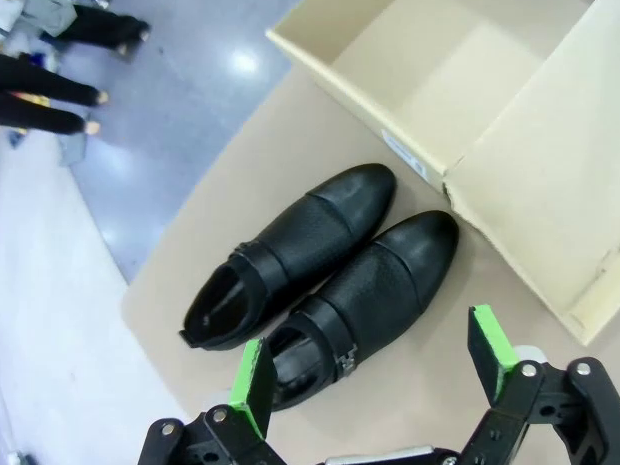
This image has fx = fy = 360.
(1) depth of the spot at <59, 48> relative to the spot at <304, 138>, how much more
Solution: Around 1954 millimeters deeper.
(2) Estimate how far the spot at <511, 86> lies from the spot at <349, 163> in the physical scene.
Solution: Best guess: 203 millimeters.
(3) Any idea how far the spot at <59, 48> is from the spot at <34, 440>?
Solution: 3817 millimeters
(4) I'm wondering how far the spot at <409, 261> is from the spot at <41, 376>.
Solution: 3281 millimeters or so.
